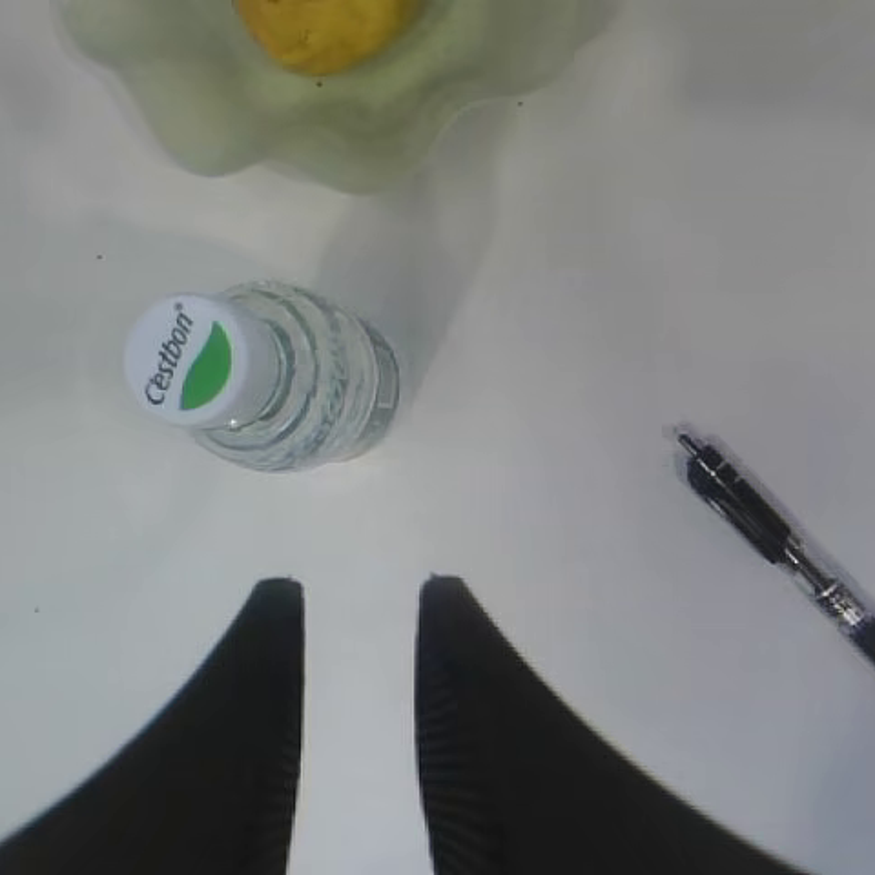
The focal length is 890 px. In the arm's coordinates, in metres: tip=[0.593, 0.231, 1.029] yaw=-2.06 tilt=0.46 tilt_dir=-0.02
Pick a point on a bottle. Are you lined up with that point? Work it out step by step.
Bottle: at (277, 378)
Where the gripper would land: (481, 508)
Gap right in the image ≈ -0.040 m
Gap up in the image ≈ 0.042 m
Image right, in the arm's axes = (cos(yaw), sin(yaw)) = (cos(-2.06), sin(-2.06)) = (-0.470, -0.883)
Image up, in the arm's axes = (-sin(yaw), cos(yaw)) = (0.883, -0.470)
Move = gap right × image right + gap up × image up = -0.040 × (-0.470, -0.883) + 0.042 × (0.883, -0.470) = (0.056, 0.016) m
Target = tip + move = (0.593, 0.231) + (0.056, 0.016) = (0.649, 0.247) m
Distance to move = √(0.056² + 0.016²) = 0.058 m
Lined up (within 0.02 m)? 0.058 ≥ 0.02, so no
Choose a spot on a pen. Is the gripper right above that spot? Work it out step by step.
Pen: at (711, 474)
Where the gripper would land: (481, 508)
Gap right in the image ≈ 0.086 m
Gap up in the image ≈ 0.017 m
Image right, in the arm's axes = (cos(yaw), sin(yaw)) = (cos(-2.06), sin(-2.06)) = (-0.470, -0.883)
Image up, in the arm's axes = (-sin(yaw), cos(yaw)) = (0.883, -0.470)
Move = gap right × image right + gap up × image up = 0.086 × (-0.470, -0.883) + 0.017 × (0.883, -0.470) = (-0.025, -0.084) m
Target = tip + move = (0.593, 0.231) + (-0.025, -0.084) = (0.568, 0.147) m
Distance to move = √((-0.025)² + (-0.084)²) = 0.088 m
Lined up (within 0.02 m)? 0.088 ≥ 0.02, so no
